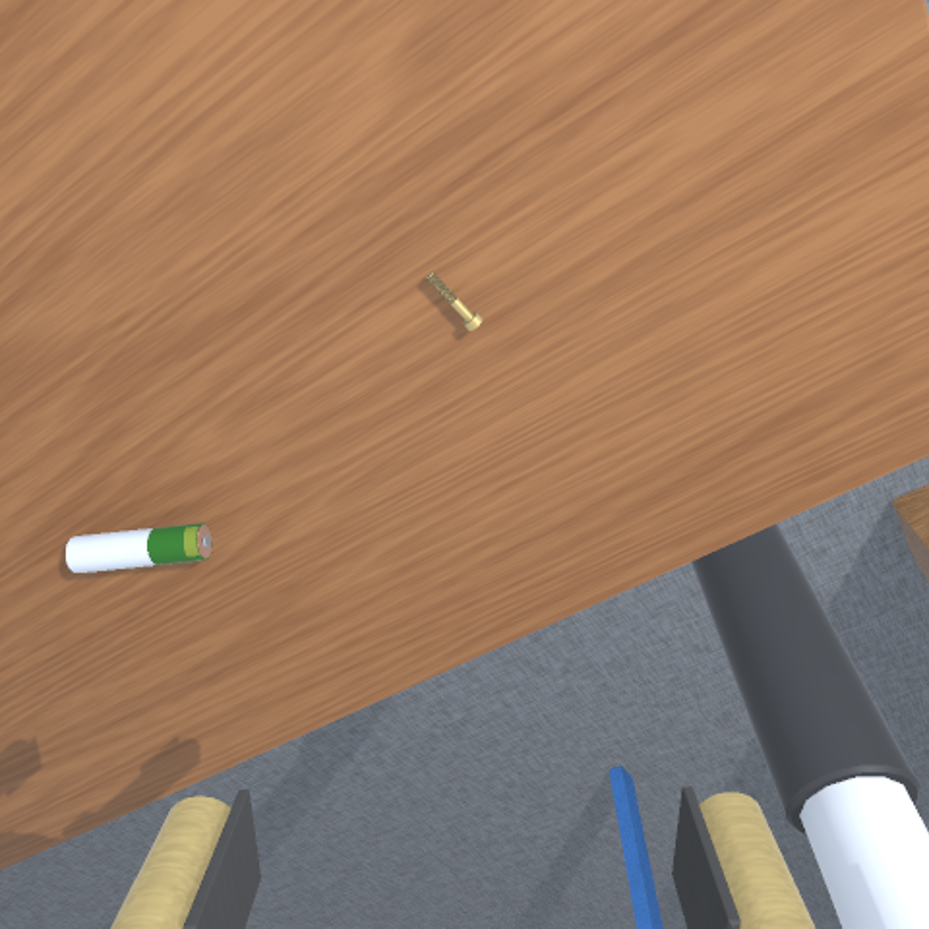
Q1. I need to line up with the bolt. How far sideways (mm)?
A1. Left 7 millimeters

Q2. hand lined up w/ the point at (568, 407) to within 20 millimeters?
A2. Nope

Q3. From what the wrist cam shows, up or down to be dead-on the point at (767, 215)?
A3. Up

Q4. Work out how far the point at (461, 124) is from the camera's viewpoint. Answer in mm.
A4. 264 millimeters

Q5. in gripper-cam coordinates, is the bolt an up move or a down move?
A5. Up

